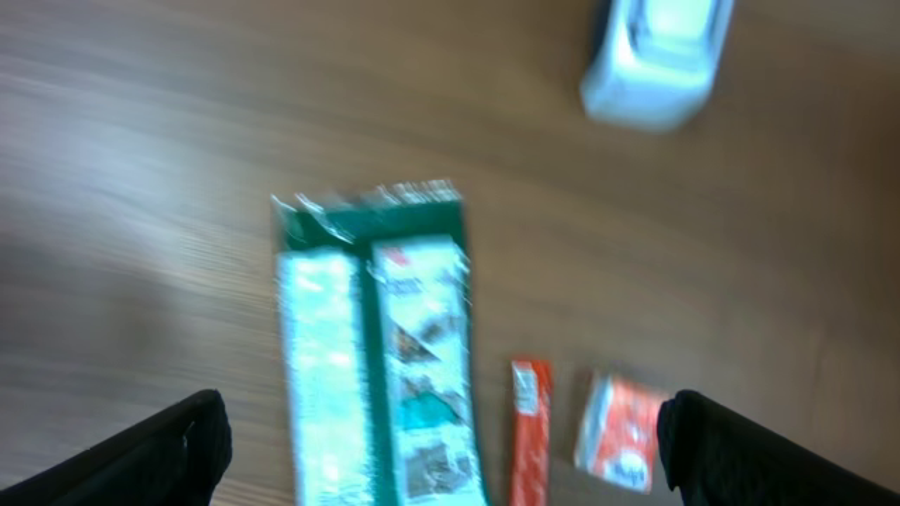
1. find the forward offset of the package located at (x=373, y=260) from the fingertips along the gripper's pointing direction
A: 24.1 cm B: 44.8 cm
A
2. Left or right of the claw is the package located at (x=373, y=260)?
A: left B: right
A
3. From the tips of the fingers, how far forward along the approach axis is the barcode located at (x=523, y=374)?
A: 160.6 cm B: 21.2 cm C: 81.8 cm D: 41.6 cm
B
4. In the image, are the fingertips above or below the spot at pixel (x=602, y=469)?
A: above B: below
A
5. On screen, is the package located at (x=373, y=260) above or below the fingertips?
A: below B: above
B
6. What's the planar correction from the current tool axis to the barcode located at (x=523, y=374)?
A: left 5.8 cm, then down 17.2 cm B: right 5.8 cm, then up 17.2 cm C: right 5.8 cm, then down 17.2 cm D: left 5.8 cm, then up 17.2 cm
C
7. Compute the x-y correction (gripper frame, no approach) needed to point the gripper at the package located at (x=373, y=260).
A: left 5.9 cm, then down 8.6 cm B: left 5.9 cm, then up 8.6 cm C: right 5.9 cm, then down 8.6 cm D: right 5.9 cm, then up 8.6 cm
A
